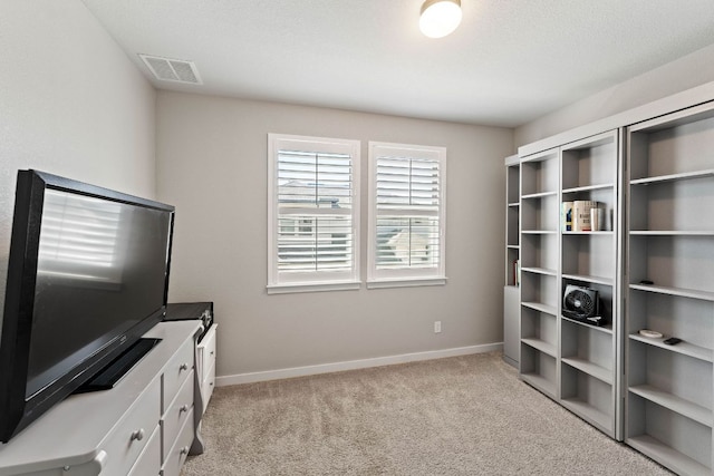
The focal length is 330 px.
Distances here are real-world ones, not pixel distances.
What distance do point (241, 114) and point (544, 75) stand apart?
2.52 metres

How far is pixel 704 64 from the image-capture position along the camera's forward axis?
7.07 feet

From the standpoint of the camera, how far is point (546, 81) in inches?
105

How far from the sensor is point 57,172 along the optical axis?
154 cm

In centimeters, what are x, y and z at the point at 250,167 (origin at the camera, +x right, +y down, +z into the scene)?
(-97, -64, 303)

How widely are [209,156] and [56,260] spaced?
2.06 m

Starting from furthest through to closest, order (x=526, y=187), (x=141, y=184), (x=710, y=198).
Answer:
(x=526, y=187) > (x=141, y=184) > (x=710, y=198)

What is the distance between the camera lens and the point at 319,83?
8.82 feet

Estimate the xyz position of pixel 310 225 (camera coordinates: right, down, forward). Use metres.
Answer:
(-0.45, -0.12, 3.21)

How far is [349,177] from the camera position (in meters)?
3.31

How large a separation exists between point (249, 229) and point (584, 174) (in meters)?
2.91

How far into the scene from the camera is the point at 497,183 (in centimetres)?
381

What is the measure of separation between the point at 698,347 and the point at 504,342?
1695 mm

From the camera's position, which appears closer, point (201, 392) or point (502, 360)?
point (201, 392)

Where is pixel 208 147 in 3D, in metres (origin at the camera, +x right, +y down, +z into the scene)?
(-1.31, -0.79, 2.93)

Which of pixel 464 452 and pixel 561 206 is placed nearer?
pixel 464 452

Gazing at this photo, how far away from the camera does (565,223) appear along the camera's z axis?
8.86ft

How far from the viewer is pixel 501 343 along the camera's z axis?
3873 mm

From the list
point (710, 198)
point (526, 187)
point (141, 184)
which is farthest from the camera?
point (526, 187)

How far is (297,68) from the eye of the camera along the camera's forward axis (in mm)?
2451

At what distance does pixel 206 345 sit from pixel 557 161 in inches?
129

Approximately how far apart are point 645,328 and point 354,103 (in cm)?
286

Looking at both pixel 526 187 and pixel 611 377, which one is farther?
pixel 526 187
